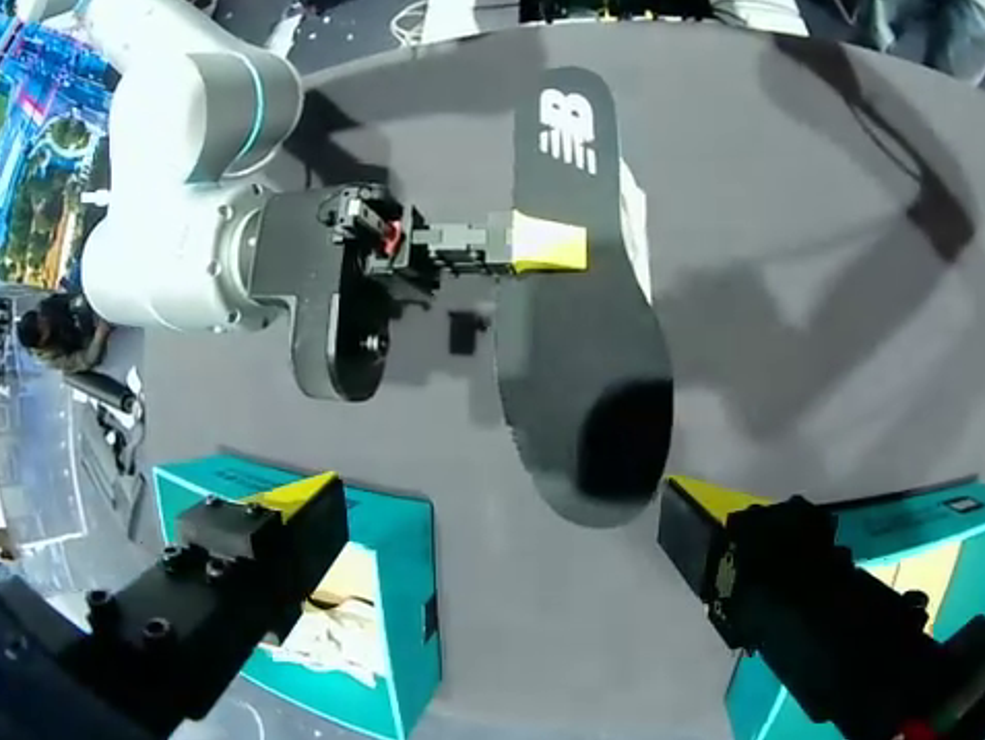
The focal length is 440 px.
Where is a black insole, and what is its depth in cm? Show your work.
Location: (581, 346)
Edge pixels: (498, 312), (638, 286)
Span in pixels = √((638 - 498)² + (312 - 286)²) = 142 px
True span ≈ 7.2 cm
Depth = focal length × true span / span in pixels = 440 × 7.2 / 142 = 22.3 cm
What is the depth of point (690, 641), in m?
0.396
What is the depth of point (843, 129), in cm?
39.9
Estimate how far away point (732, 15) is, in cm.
64.3
